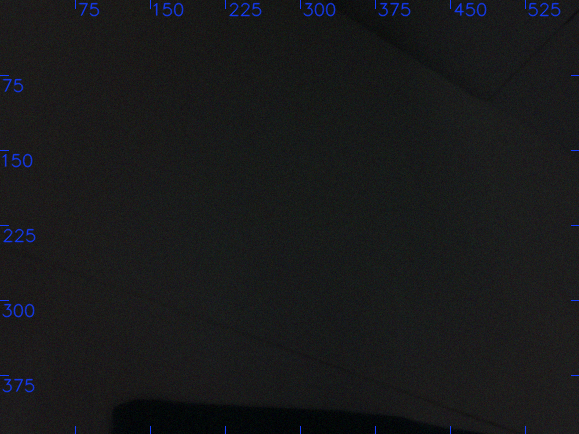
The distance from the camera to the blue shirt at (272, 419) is 30.3 cm.
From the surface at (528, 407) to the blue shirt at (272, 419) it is 24.3 cm.
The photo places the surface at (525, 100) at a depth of 85.2 cm.
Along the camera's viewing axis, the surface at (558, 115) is 87.2 cm out.
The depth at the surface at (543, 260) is 61.9 cm.
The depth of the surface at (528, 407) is 43.8 cm.
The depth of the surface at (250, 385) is 30.9 cm.
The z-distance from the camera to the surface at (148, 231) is 33.9 cm.
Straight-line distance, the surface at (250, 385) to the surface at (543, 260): 43.9 cm.
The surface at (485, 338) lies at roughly 46.3 cm from the camera.
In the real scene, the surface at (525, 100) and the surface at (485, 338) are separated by 52.1 cm, point to point.
